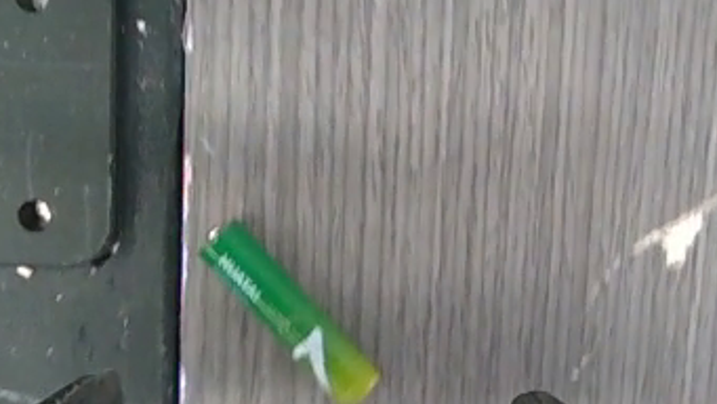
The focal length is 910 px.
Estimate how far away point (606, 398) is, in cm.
18.8
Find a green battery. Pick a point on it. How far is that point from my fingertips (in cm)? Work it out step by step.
Where the fingertips would meet: at (310, 401), depth ≈ 14.9 cm
Green battery: at (240, 261), depth ≈ 17.6 cm
Forward = object depth - fingertip depth = 17.6 - 14.9 = 2.7 cm
Right of the fingertips ≈ -1.4 cm
Down from the fingertips ≈ -2.4 cm
Distance = √(forward² + right² + down²) = √(2.7² + (-1.4)² + (-2.4)²) = 3.9 cm
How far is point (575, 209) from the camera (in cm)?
18.0
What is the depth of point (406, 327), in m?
0.185
